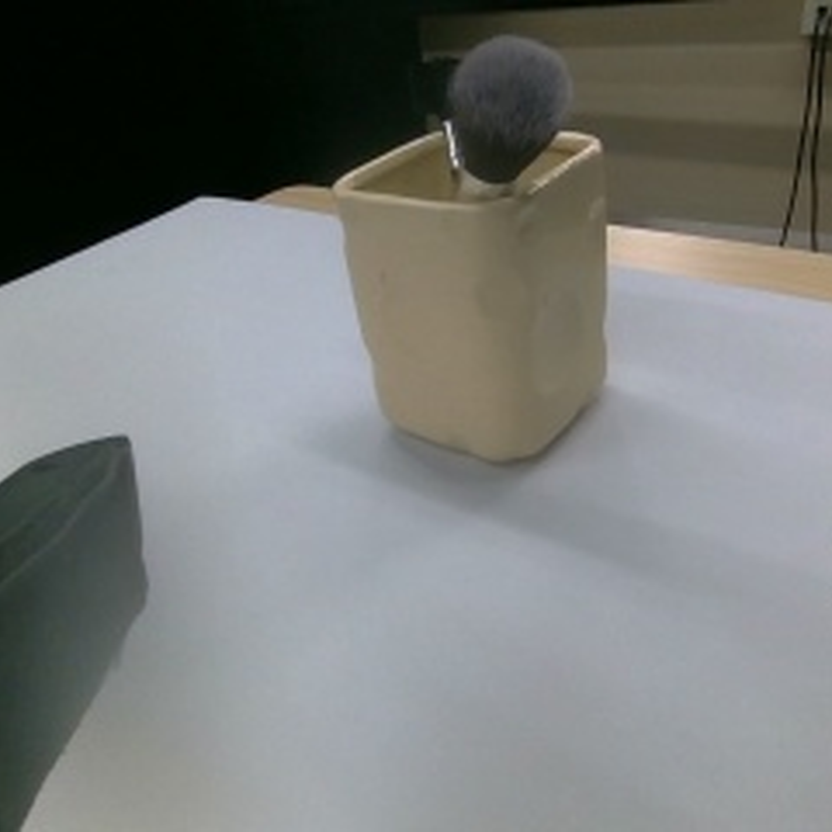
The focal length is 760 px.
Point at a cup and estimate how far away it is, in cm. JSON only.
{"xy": [476, 303], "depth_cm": 25.2}
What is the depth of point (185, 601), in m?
0.265
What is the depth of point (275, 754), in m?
0.211
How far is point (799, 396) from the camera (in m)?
0.308
